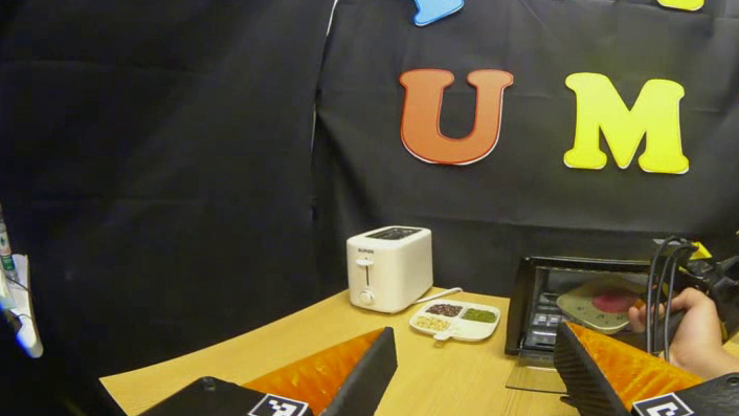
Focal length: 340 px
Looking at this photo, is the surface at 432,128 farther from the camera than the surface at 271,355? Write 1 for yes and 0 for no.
1
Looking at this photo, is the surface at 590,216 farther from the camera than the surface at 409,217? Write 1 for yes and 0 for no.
0
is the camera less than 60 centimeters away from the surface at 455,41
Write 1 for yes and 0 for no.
0
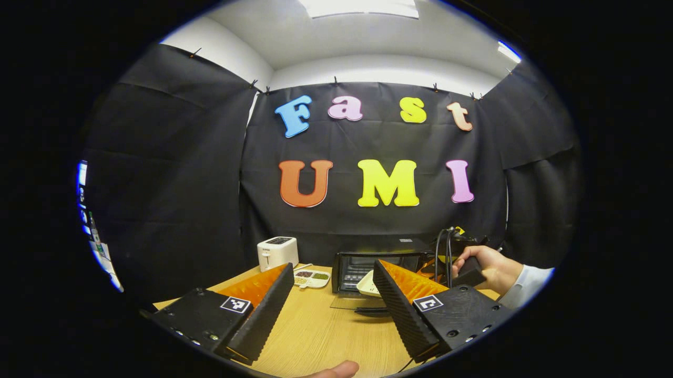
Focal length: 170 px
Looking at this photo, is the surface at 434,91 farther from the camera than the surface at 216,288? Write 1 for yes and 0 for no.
1
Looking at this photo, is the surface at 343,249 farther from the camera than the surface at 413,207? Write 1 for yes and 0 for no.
0
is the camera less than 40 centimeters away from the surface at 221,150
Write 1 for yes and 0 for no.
0
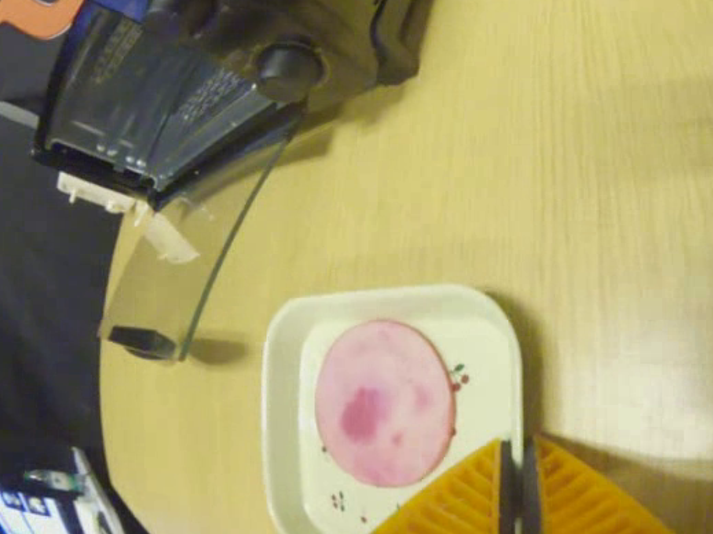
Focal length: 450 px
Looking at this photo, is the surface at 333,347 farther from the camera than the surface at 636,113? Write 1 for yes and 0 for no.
1
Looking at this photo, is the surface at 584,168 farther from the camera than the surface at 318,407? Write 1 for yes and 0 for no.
0
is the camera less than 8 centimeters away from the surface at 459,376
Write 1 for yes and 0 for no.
0
